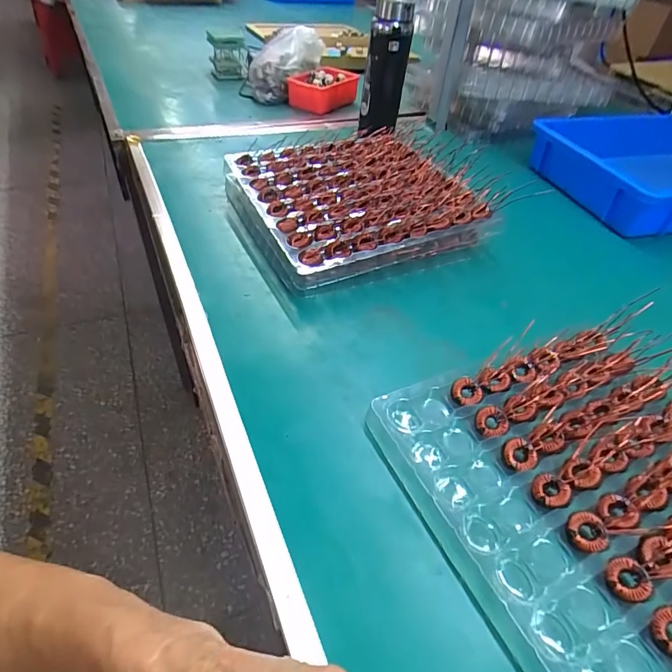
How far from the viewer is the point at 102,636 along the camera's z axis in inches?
8.51

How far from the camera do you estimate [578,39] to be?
2.996 feet

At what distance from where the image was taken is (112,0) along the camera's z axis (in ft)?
4.215

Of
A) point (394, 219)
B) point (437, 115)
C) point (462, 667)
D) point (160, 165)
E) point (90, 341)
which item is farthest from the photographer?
point (90, 341)

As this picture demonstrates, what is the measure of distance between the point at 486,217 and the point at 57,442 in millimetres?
1116

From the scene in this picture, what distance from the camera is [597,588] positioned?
0.288 meters

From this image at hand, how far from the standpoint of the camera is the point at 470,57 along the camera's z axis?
3.161ft

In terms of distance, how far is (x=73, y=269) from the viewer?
1507 mm

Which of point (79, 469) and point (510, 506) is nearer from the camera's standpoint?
point (510, 506)

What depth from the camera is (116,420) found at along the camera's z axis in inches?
44.87

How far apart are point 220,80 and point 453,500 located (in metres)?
1.060

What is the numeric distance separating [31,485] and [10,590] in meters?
0.947

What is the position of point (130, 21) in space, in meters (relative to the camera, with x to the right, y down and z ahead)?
(-0.573, -0.876, 1.204)

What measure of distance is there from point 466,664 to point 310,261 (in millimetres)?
361

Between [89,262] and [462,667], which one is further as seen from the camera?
[89,262]

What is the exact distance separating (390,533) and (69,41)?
2352mm

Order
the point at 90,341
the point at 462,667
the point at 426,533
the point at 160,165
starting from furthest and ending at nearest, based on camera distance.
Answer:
1. the point at 90,341
2. the point at 160,165
3. the point at 426,533
4. the point at 462,667

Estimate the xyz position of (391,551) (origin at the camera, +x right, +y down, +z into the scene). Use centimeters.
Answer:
(3.9, 15.1, 30.2)

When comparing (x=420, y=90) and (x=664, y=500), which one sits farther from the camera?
(x=420, y=90)

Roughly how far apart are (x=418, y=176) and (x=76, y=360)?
3.713 feet

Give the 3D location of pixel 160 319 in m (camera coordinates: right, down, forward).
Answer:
(-0.534, -0.049, 1.314)

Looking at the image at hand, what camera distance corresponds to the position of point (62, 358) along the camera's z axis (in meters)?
1.261

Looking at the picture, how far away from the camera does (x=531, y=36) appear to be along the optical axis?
82.7 cm
